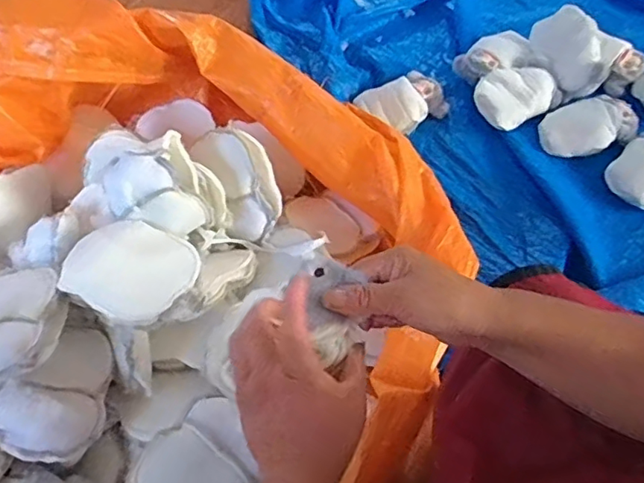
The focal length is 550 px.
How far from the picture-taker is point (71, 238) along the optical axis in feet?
2.550

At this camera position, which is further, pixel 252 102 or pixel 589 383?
pixel 252 102

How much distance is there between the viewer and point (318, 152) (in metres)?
0.852

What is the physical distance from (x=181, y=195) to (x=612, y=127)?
79.3cm

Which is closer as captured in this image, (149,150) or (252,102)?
(149,150)

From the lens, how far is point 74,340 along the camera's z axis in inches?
28.37

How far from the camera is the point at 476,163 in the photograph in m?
1.044

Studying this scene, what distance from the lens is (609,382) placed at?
412 millimetres

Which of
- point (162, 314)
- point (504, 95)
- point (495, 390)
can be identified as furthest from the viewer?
point (504, 95)

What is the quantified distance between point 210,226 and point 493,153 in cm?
56.9

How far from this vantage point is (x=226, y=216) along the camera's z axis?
0.829 m

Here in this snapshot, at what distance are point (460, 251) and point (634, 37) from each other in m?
0.781

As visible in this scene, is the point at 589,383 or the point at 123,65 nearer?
the point at 589,383

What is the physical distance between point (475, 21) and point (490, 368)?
1041 millimetres

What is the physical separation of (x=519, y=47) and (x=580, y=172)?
30.1 cm

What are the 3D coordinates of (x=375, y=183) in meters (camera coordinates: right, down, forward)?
(0.082, -0.089, 0.845)

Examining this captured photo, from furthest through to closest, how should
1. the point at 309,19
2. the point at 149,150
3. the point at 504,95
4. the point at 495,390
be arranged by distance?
the point at 309,19
the point at 504,95
the point at 149,150
the point at 495,390

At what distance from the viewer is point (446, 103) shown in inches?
43.32

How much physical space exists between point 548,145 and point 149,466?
880 mm

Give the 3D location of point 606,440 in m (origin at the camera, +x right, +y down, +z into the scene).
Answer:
(0.219, 0.154, 0.423)

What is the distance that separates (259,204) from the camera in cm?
82.3

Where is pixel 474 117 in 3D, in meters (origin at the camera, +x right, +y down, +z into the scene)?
(0.304, -0.248, 1.097)

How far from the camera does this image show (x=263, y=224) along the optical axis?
2.722 feet
